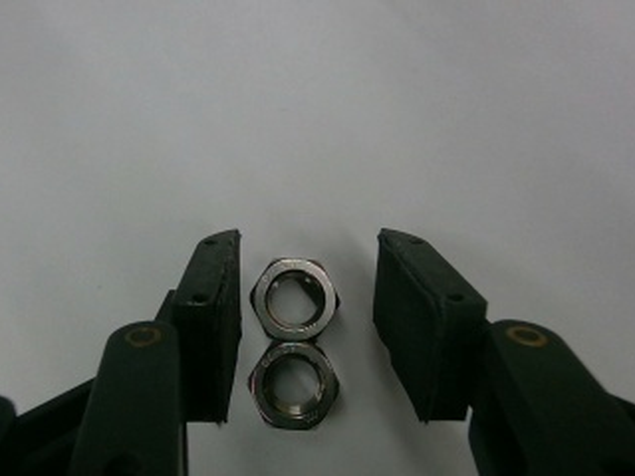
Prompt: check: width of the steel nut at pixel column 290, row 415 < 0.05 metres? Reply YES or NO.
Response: YES

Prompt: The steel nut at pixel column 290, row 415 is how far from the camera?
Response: Looks like 0.106 metres.

